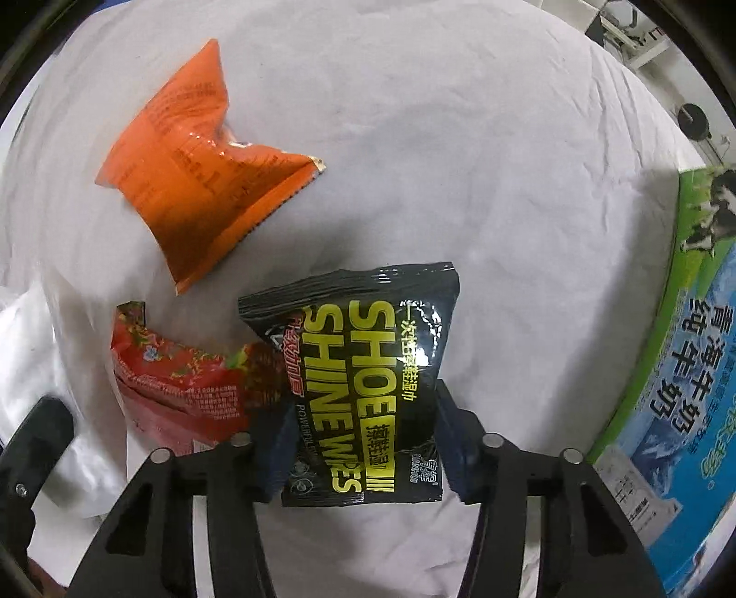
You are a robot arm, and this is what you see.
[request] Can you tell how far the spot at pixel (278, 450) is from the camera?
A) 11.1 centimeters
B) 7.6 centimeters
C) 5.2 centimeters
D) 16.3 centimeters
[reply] B
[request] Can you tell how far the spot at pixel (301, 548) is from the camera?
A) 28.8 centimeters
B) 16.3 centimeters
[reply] B
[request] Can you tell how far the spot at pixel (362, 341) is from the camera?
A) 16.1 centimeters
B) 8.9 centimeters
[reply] B
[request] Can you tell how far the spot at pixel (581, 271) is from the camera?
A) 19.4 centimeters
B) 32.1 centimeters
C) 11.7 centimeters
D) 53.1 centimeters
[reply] C
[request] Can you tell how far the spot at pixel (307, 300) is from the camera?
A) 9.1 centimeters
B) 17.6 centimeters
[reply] A
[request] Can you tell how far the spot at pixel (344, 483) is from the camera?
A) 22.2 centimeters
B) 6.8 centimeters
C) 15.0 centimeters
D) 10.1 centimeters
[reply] D
